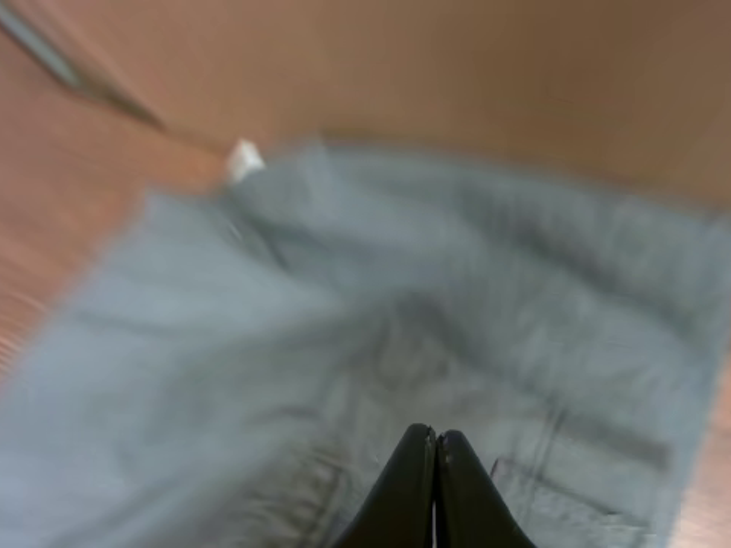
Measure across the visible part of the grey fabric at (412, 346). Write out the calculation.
True size ~ 37.5 cm
Edge pixels: (29, 346), (724, 346)
Size in pixels = 724 - 29 = 695 px
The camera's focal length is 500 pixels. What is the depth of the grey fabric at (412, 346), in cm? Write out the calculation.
Distance from the camera = focal length * true size / size in pixels = 500 * 37.5 / 695 = 27.0 cm
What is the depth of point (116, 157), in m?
0.337
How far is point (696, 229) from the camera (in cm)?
17.9
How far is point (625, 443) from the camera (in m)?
0.252
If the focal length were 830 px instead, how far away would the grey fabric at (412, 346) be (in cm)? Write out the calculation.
Distance from the camera = focal length * true size / size in pixels = 830 * 37.5 / 695 = 44.8 cm
